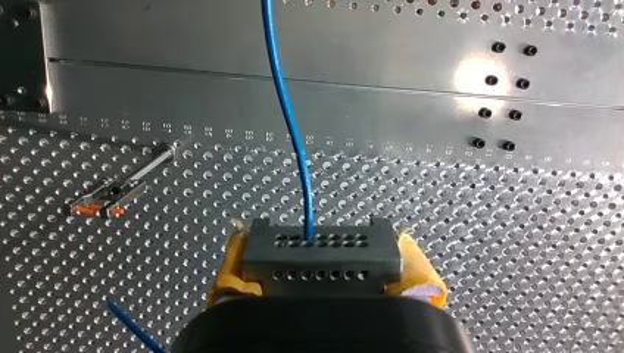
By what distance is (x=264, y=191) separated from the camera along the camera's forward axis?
45.5cm

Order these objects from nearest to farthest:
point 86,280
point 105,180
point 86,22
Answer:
point 86,22, point 105,180, point 86,280

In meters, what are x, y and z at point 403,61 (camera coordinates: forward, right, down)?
(0.416, 0.084, -0.120)

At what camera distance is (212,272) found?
485 mm

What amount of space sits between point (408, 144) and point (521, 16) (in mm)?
152

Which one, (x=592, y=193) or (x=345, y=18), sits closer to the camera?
(x=345, y=18)

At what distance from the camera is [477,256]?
0.482 m

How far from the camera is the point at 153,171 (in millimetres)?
447

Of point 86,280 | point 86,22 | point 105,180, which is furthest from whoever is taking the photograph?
point 86,280

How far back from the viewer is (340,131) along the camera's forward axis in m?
0.436

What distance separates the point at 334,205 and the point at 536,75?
22.9 cm

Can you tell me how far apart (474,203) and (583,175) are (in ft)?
0.365

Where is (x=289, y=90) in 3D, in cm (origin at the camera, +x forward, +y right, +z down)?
(42.3, -2.4, -9.4)

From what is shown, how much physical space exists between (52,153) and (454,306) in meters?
0.453

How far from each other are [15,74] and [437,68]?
0.395 m

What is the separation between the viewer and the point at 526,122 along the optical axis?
1.427 ft

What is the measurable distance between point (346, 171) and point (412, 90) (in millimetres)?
101

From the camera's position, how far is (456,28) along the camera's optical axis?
407mm

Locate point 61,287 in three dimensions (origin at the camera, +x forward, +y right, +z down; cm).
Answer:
(48.9, -27.8, 10.9)

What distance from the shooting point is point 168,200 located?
17.99 inches

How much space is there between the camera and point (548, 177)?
1.486 feet

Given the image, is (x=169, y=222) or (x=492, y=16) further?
(x=169, y=222)
